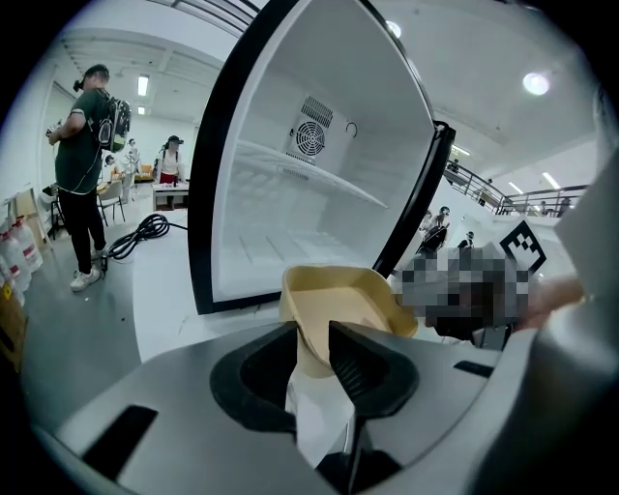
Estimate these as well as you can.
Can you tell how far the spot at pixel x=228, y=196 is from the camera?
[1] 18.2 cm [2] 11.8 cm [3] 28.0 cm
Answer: 3
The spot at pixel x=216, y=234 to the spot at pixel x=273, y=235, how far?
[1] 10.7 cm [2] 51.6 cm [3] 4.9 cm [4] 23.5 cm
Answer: 4
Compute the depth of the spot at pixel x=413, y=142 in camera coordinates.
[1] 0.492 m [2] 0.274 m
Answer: 2
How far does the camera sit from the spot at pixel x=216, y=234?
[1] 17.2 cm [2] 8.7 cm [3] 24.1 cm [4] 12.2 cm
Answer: 4
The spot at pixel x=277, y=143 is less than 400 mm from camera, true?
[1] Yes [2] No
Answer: 1
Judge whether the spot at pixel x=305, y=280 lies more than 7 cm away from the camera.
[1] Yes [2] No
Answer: 1
